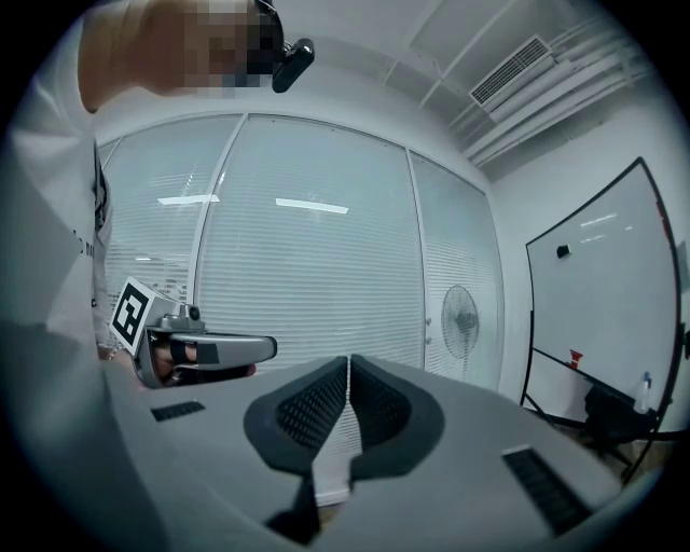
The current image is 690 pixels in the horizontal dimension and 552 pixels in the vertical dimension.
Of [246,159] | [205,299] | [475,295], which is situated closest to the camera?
[205,299]

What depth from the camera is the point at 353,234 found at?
756 millimetres

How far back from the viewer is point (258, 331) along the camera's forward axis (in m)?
0.58

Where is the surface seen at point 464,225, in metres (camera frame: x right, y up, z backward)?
(0.941, 0.433, -1.097)

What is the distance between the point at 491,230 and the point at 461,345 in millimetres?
1248

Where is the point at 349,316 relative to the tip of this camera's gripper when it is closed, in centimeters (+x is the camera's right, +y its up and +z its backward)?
(2.2, -10.8, -59.9)

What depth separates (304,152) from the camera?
72.6 centimetres

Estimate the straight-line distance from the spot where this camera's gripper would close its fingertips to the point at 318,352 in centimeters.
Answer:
60.4

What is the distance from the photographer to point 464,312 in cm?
95.8

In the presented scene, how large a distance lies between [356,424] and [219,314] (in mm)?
806

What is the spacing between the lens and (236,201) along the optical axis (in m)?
0.60

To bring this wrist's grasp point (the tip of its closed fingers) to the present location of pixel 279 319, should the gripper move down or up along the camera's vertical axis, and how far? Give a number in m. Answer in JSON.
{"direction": "down", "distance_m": 0.106}

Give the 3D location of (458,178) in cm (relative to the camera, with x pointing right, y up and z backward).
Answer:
(105.8, 95.7, -120.1)

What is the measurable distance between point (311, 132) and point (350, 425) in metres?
1.61

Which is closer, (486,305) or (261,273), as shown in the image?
(261,273)

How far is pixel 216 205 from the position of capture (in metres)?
0.56

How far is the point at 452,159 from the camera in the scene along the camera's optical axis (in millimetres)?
1204

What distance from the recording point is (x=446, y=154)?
1.18 metres

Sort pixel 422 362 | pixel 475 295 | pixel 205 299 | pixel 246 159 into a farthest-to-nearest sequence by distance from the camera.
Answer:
pixel 475 295 > pixel 422 362 > pixel 246 159 > pixel 205 299

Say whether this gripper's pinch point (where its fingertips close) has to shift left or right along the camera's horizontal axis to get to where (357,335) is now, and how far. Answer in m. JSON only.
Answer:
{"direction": "right", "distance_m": 0.057}

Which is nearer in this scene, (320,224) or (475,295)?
(320,224)

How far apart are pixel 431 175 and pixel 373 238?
0.84 metres

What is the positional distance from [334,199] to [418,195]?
0.59 meters

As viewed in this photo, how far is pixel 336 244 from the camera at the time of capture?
2.380ft

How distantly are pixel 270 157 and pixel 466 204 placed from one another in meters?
1.54

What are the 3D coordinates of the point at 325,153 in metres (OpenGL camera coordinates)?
(-0.118, 0.701, -0.763)

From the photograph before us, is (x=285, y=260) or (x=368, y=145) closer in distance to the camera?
(x=285, y=260)
